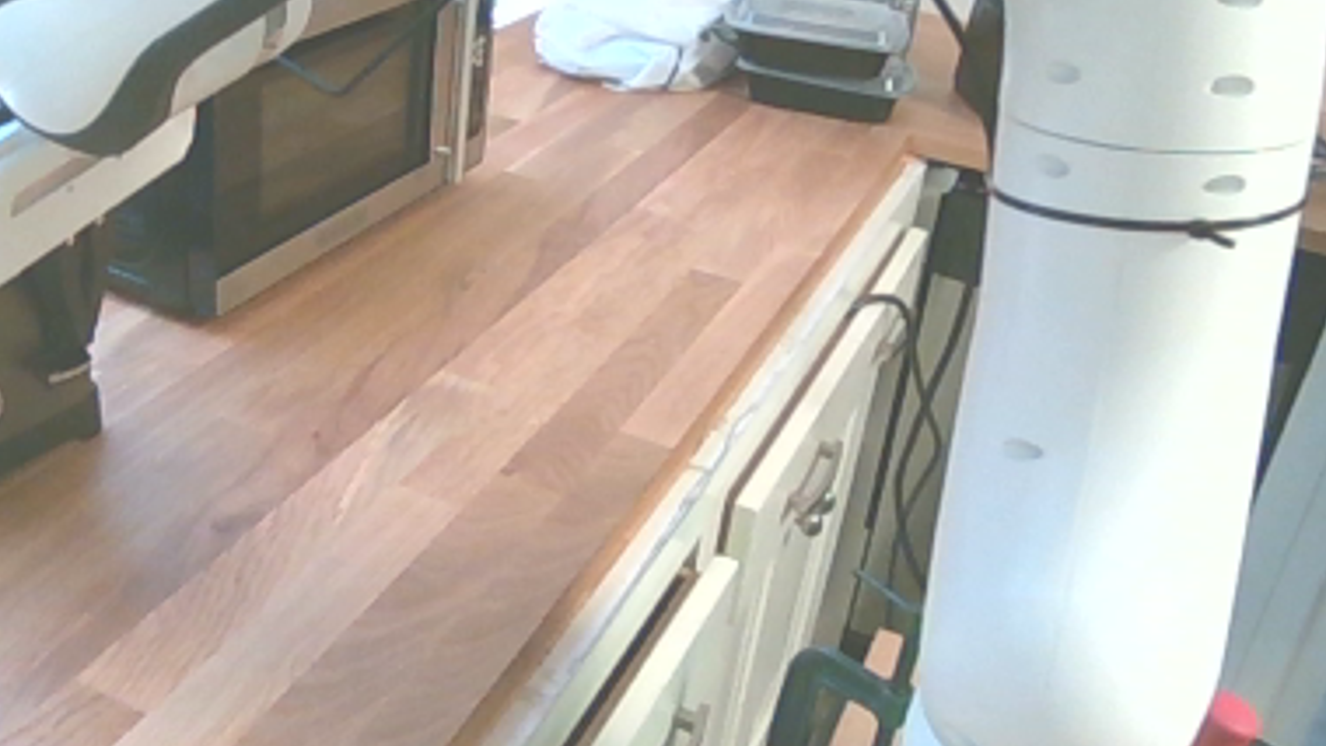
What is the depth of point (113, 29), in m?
0.595
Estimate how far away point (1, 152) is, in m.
0.736
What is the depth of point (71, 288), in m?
0.842
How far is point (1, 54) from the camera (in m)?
0.612
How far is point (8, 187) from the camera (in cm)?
73.5
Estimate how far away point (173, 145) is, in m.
0.876
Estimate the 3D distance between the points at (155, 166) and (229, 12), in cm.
31.2
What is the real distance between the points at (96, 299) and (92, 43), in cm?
31.0
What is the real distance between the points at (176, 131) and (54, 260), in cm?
11.2
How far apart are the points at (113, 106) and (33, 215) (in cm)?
18.4
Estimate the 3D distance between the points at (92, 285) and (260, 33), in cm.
26.0
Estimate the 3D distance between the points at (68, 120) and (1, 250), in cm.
16.4
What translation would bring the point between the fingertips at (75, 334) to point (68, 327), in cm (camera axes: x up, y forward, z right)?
0.5, -1.6, 0.1
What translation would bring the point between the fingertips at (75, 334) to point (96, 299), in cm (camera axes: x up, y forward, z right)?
2.3, -1.5, 1.8
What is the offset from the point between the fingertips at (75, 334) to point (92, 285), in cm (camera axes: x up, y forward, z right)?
3.2, -2.5, 2.0
